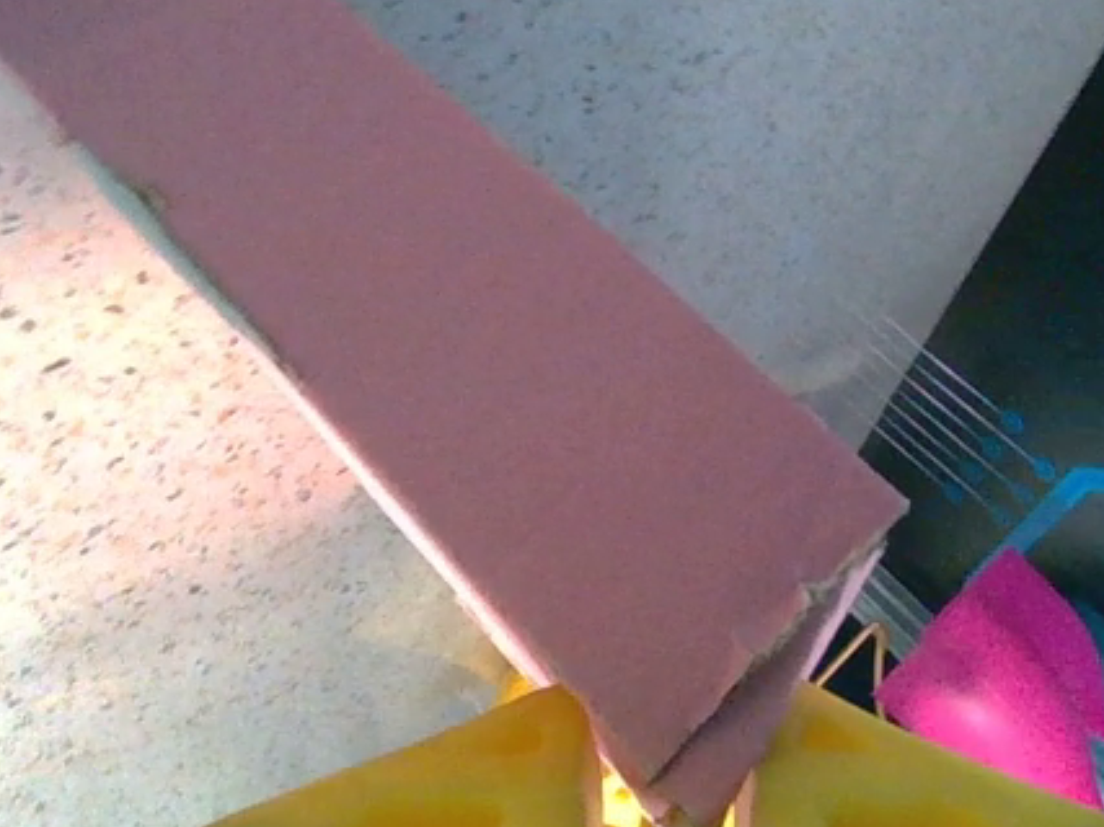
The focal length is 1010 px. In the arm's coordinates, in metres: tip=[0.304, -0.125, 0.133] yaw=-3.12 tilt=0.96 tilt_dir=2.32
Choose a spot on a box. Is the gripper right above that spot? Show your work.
Box: at (420, 324)
Where the gripper would land: (19, 17)
Error right in the image: about 0.006 m
Error up in the image: about 0.021 m, ignoring height (the point only appears below the landing spot because of the viewpoint)
Image right, in the arm's axes = (cos(yaw), sin(yaw)) = (cos(-3.12), sin(-3.12)) = (-1.000, -0.022)
Image up, in the arm's axes = (-sin(yaw), cos(yaw)) = (0.022, -1.000)
Move = error right * image right + error up * image up = 0.006 * (-1.000, -0.022) + 0.021 * (0.022, -1.000) = (-0.006, -0.021) m
New position = tip + move = (0.304, -0.125) + (-0.006, -0.021) = (0.298, -0.146) m
Distance to move = sqrt((-0.006)^2 + (-0.021)^2) = 0.022 m
Lined up (within 0.02 m)? 0.022 >= 0.02, so no
